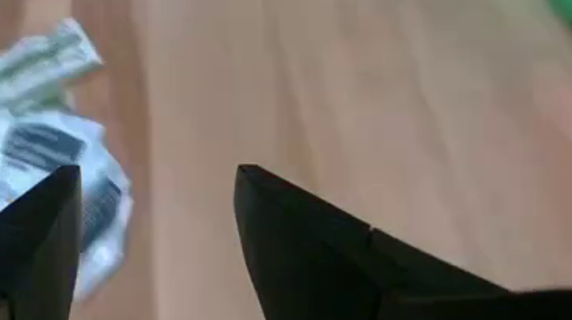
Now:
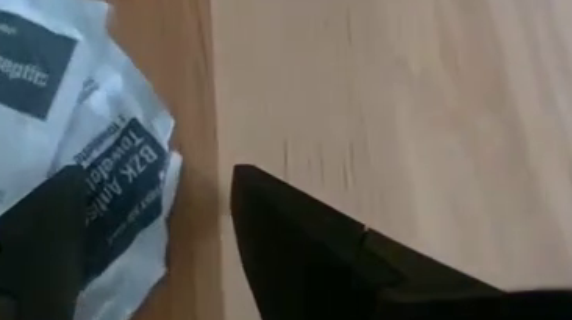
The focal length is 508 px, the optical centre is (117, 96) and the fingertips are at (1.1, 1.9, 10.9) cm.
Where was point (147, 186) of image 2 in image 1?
[115, 212]
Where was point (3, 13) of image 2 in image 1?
[47, 127]
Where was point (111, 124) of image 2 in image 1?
[99, 182]
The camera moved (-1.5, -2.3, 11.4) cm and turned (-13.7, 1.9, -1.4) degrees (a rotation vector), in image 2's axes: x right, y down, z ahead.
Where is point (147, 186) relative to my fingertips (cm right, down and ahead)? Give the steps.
In image 1: (115, 212)
Lens distortion: small
Without the rotation = (115, 212) rotated by (13.7, -1.9, 1.4) degrees = (97, 88)
Disparity in y = 88 − 186 = -98 px
Pixels from centre = 88 − 96 = -8 px
Depth = (focal length × move down − pixels from centre × move ahead) / disparity = (508 × (-2.3) − (-8) × 11.4) / (-98) = (-1168.4 − (-91.2)) / (-98) = -1077.2 / (-98) = 11.0 cm
Right of the camera = (x − centre x) × depth / focal length = (147 − 117) × 11.0 / 508 = 0.6 cm
Down from the camera = (y − centre y) × depth / focal length = (186 − 96) × 11.0 / 508 = 1.9 cm
From the fingertips = (right, down, depth) − fingertips = (0.6, 1.9, 11.0) − (1.1, 1.9, 10.9) = (-0.5, 0.0, 0.1) cm
Between the fingers? yes
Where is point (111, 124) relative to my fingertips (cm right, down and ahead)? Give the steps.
In image 1: (99, 182)
Lens distortion: small
Without the rotation = (99, 182) rotated by (13.7, -1.9, 1.4) degrees = (82, 59)
Disparity in y = 59 − 124 = -65 px
Pixels from centre = 59 − 96 = -37 px
Depth = (focal length × move down − pixels from centre × move ahead) / disparity = (508 × (-2.3) − (-37) × 11.4) / (-65) = (-1168.4 − (-421.8)) / (-65) = -746.6 / (-65) = 11.5 cm
Right of the camera = (x − centre x) × depth / focal length = (111 − 117) × 11.5 / 508 = -0.1 cm
Down from the camera = (y − centre y) × depth / focal length = (124 − 96) × 11.5 / 508 = 0.6 cm
From the fingertips = (right, down, depth) − fingertips = (-0.1, 0.6, 11.5) − (1.1, 1.9, 10.9) = (-1.2, -1.3, 0.6) cm
Between the fingers? maybe
